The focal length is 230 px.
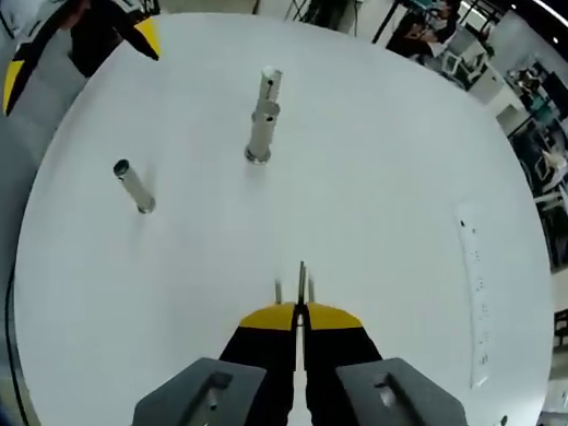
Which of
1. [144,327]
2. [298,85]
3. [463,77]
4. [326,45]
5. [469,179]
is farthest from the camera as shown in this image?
[463,77]

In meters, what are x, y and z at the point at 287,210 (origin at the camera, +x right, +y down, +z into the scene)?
(0.004, -0.003, 0.215)

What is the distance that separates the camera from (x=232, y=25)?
0.34 meters

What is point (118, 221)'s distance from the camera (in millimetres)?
173

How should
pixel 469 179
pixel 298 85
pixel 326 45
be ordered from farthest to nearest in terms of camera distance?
pixel 326 45 → pixel 469 179 → pixel 298 85

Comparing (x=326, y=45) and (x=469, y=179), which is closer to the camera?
(x=469, y=179)

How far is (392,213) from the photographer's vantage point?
0.24 metres

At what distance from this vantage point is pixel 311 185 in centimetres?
23.2

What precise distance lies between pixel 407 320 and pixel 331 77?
35.8 centimetres

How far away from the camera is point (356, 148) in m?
0.27

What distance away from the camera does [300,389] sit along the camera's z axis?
0.15m

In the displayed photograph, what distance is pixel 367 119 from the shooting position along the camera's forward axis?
297 millimetres

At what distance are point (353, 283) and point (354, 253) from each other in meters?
0.03

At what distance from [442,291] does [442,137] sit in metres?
0.29

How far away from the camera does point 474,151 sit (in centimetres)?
36.9

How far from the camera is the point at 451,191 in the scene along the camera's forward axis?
0.29 metres

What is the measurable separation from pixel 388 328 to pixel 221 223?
0.19 meters

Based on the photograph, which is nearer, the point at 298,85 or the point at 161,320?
the point at 161,320

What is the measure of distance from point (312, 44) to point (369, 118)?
0.699 feet

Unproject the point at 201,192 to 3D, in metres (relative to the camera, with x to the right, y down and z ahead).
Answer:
(-0.075, -0.018, 0.203)

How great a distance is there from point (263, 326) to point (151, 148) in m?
0.21

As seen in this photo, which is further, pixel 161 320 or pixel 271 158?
pixel 271 158

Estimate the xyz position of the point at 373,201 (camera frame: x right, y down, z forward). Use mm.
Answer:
(98, -12, 242)
